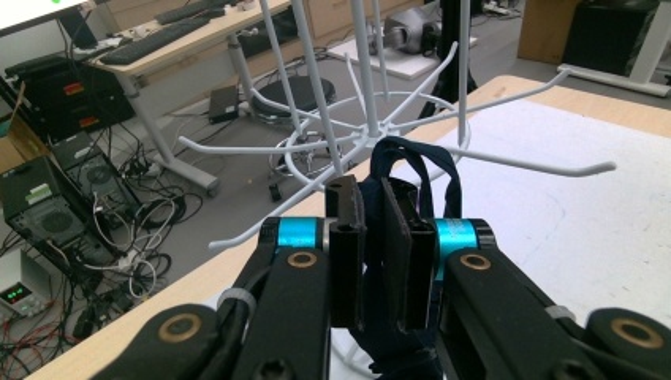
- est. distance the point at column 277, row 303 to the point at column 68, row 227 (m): 1.46
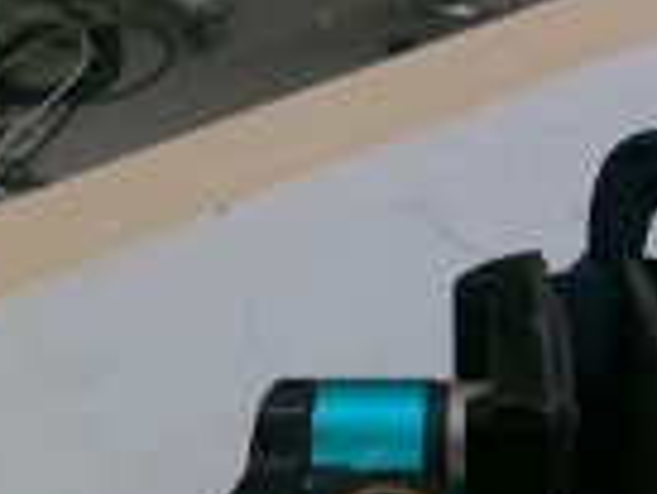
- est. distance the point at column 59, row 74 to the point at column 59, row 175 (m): 0.21
